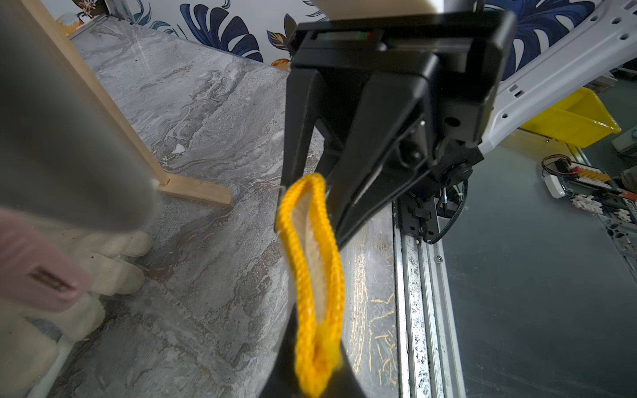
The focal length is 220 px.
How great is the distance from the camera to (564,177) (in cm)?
52.8

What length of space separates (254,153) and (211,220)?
140mm

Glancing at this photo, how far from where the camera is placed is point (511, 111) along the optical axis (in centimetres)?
29.5

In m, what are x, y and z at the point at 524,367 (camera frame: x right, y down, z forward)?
(0.302, 0.242, 0.320)

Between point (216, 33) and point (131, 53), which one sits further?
point (216, 33)

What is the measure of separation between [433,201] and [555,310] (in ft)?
0.824

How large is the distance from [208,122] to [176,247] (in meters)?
0.231

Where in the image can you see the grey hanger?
(69, 137)

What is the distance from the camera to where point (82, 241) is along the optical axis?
21.9cm

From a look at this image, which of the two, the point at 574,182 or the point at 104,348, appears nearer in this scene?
the point at 104,348

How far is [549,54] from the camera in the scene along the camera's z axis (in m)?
0.278

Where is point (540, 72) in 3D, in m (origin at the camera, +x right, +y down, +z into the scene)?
(0.287, -0.136, 0.280)

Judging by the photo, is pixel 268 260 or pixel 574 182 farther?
pixel 574 182

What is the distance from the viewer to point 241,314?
0.942 feet

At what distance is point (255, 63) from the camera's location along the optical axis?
0.556 meters

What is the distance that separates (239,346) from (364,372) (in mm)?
161

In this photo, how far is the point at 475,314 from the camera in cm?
34.5

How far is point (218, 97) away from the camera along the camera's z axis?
0.472m

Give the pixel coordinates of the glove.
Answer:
(312, 248)
